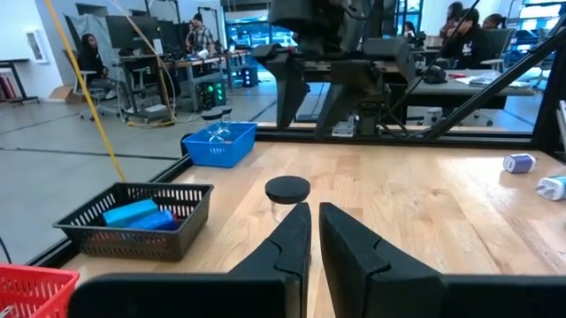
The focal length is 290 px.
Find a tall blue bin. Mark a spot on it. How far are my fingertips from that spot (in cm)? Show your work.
Where the fingertips would meet: pixel (311, 211), depth ≈ 11.0 cm
Tall blue bin: pixel (213, 155), depth ≈ 57.5 cm
Forward = object depth − fingertip depth = 57.5 − 11.0 = 46.5 cm
Right of the fingertips ≈ -15.4 cm
Down from the fingertips ≈ -3.3 cm
Distance = √(forward² + right² + down²) = √(46.5² + (-15.4)² + (-3.3)²) = 49.1 cm
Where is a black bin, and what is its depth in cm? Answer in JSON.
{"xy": [101, 241], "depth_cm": 32.9}
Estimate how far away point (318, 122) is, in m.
0.29
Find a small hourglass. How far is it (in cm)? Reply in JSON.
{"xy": [210, 115], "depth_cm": 60.2}
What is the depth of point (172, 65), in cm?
393.3
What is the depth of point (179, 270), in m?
0.32
